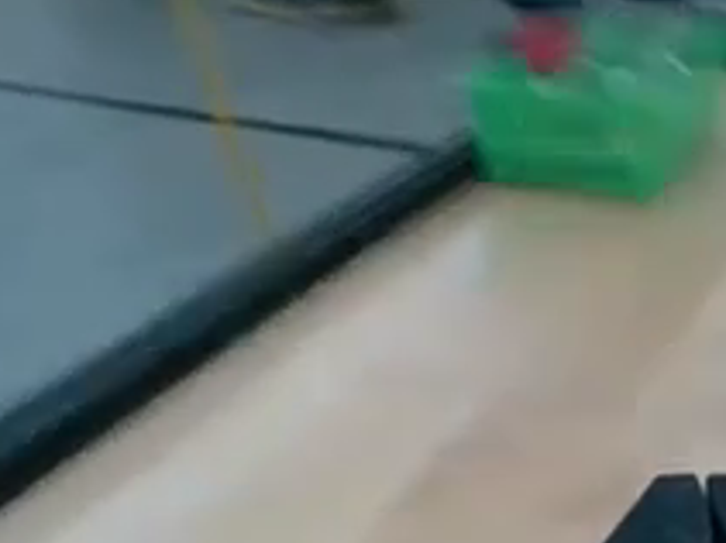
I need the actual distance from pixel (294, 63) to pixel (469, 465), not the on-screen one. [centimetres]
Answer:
approx. 350.6 cm
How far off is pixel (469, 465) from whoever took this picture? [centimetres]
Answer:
approx. 36.5 cm
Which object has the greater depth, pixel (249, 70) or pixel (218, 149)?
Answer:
pixel (249, 70)
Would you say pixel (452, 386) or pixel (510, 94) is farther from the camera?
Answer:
pixel (510, 94)
